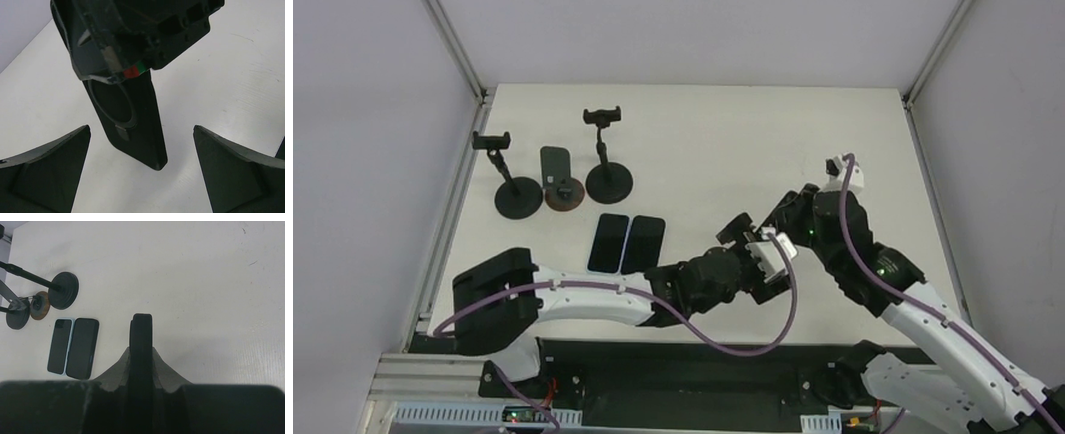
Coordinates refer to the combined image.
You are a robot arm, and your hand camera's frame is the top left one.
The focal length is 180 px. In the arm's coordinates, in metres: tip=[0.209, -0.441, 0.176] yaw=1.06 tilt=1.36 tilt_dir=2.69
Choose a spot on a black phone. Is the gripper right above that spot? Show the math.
Black phone: at (129, 120)
Going straight down, the gripper lands at: (141, 129)
Error right in the image ≈ -0.004 m
Error up in the image ≈ 0.001 m
Image right, in the arm's axes = (cos(yaw), sin(yaw)) = (cos(1.06), sin(1.06)) = (0.489, 0.872)
Image up, in the arm's axes = (-sin(yaw), cos(yaw)) = (-0.872, 0.489)
Move = error right × image right + error up × image up = -0.004 × (0.489, 0.872) + 0.001 × (-0.872, 0.489) = (-0.003, -0.003) m
Goal = tip + move = (0.209, -0.441) + (-0.003, -0.003) = (0.206, -0.444) m
Distance to move = √((-0.003)² + (-0.003)²) = 0.004 m
Lined up (within 0.02 m)? 0.004 < 0.02, so yes
